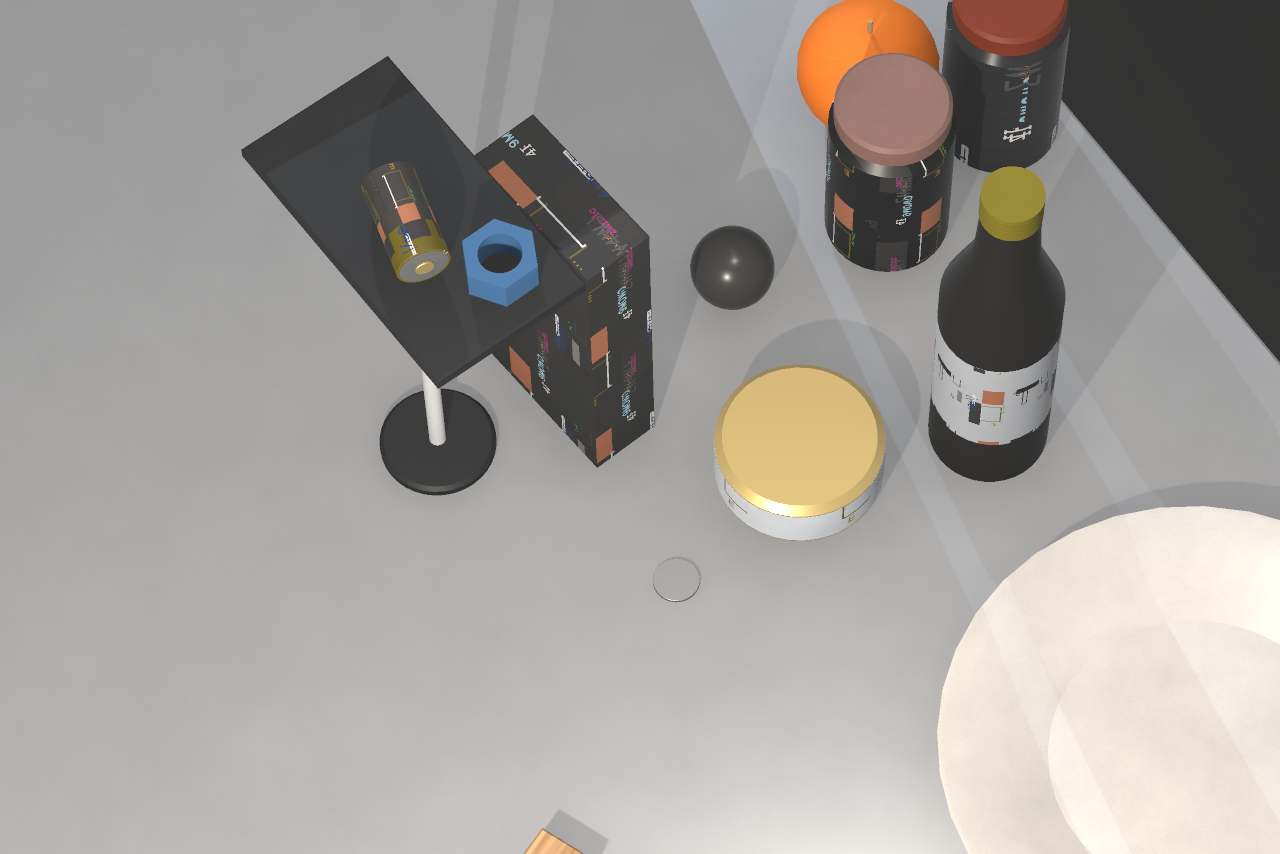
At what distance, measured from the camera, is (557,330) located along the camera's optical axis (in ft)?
7.465

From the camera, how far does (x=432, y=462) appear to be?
2.354m

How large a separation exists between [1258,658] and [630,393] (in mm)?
333

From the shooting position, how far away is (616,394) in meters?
2.309

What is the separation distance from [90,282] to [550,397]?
0.252 m

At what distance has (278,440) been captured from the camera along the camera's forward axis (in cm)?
237.0

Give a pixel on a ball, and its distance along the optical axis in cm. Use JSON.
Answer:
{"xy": [732, 267], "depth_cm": 236.6}

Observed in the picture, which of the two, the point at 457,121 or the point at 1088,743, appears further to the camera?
the point at 457,121

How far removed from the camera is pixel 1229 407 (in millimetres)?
2370

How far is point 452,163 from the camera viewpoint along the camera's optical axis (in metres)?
2.177

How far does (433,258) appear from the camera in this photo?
2.134 metres

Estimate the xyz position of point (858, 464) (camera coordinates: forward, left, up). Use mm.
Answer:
(2319, -107, -18)

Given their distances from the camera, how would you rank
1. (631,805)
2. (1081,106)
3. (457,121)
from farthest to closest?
1. (1081,106)
2. (457,121)
3. (631,805)

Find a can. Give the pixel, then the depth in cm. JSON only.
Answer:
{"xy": [799, 452], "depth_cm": 232.3}

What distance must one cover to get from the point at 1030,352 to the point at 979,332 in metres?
0.029

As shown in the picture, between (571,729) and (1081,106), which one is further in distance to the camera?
(1081,106)

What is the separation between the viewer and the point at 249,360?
239.1 centimetres

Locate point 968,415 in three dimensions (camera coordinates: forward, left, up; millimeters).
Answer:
(2297, -160, 6)

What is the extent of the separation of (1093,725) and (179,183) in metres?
0.554
